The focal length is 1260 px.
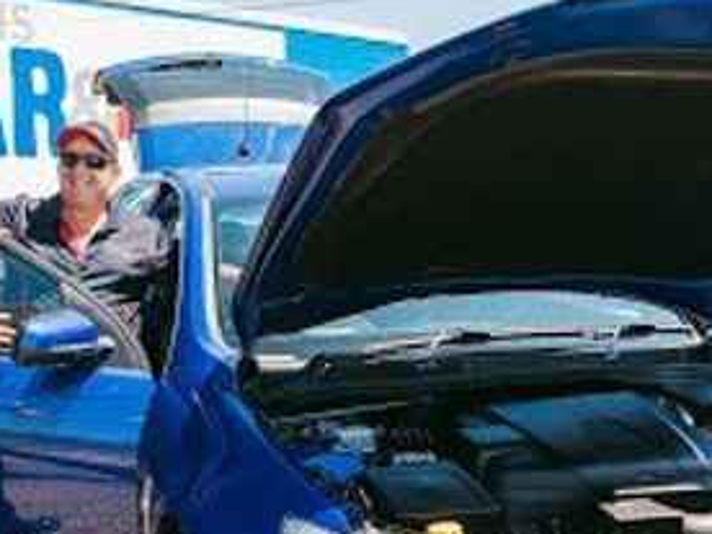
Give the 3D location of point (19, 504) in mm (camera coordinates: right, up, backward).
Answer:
(-986, -694, -3577)

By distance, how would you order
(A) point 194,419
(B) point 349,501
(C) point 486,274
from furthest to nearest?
(C) point 486,274
(A) point 194,419
(B) point 349,501

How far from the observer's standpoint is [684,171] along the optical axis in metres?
3.53

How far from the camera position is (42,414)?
11.7 feet

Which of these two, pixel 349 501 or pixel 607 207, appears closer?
pixel 349 501

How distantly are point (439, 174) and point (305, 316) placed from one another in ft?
1.77

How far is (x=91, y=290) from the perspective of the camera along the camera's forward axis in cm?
393

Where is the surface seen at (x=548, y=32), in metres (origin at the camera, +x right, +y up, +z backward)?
(0.39, 0.48, -2.68)

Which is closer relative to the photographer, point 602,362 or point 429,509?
point 429,509

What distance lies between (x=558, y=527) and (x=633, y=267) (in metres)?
1.21

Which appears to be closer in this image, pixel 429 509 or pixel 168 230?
pixel 429 509

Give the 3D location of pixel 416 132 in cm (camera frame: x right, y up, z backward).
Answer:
(14, 30, -293)

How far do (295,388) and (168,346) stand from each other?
2.23 ft

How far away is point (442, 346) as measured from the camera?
3393 millimetres

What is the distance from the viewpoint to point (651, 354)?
3605 mm

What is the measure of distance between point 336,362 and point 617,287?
3.61 ft

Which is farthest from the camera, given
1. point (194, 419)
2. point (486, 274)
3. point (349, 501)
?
point (486, 274)

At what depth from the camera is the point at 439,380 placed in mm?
3171

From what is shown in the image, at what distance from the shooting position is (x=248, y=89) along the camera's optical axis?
1032cm

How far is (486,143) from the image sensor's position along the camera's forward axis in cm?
313

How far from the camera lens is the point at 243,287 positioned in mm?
3176

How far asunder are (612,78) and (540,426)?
83cm

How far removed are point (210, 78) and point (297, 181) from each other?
306 inches
